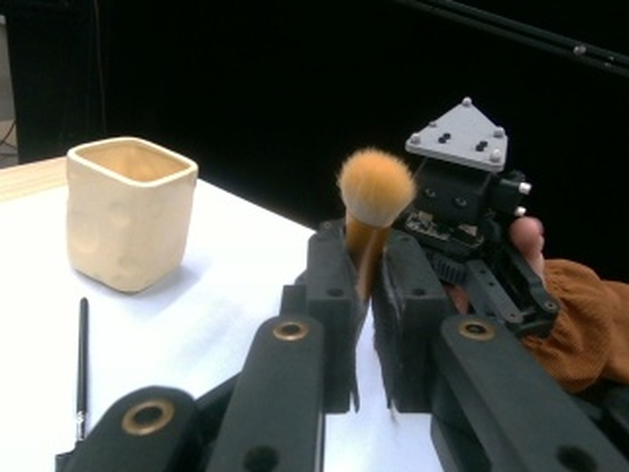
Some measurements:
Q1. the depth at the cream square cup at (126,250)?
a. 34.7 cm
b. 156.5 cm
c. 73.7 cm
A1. a

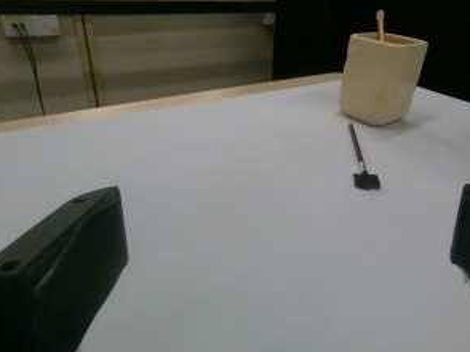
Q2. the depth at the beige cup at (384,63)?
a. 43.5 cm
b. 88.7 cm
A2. a

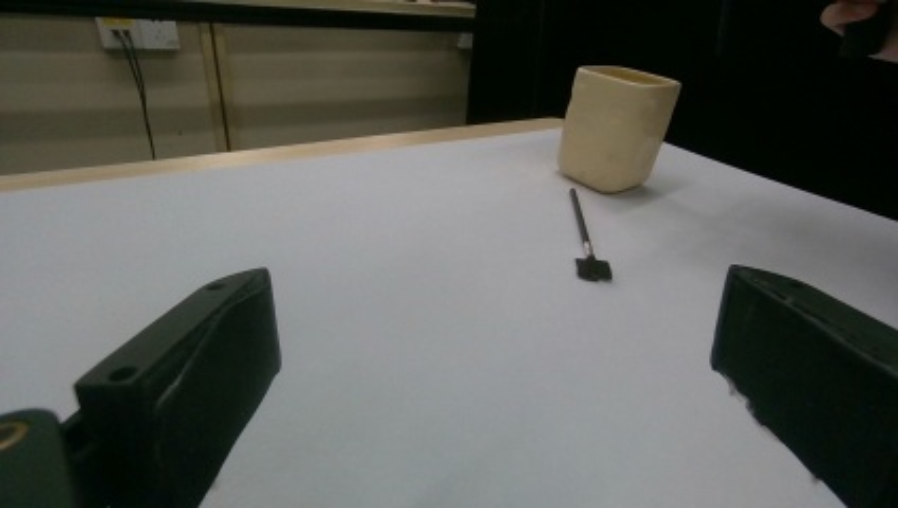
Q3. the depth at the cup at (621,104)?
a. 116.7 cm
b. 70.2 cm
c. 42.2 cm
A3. c

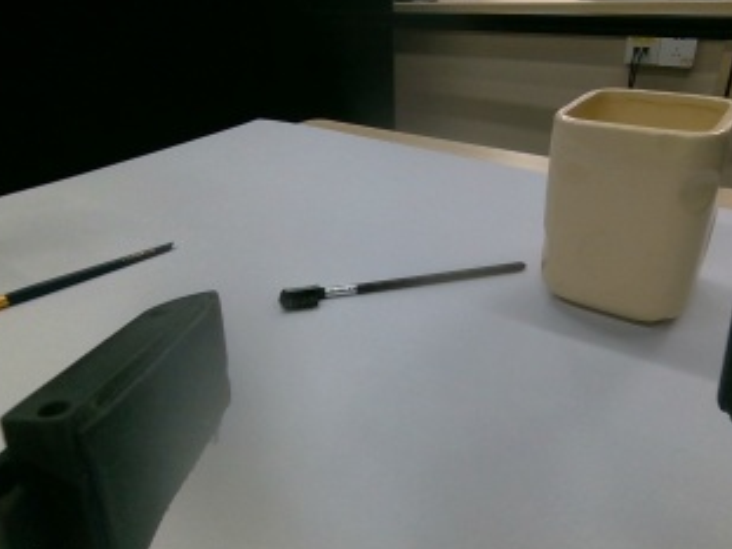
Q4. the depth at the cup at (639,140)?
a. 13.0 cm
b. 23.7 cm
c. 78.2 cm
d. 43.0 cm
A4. b

